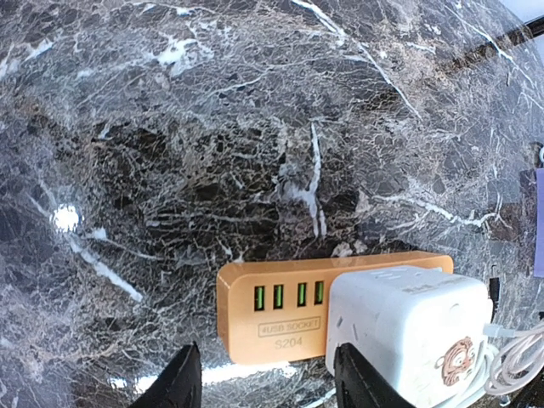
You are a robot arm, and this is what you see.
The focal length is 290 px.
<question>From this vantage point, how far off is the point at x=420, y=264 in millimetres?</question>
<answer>I'd say 163 mm.</answer>
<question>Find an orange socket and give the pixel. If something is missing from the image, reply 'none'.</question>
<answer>x=274, y=321</answer>
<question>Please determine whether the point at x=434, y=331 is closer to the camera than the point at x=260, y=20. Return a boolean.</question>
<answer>true</answer>
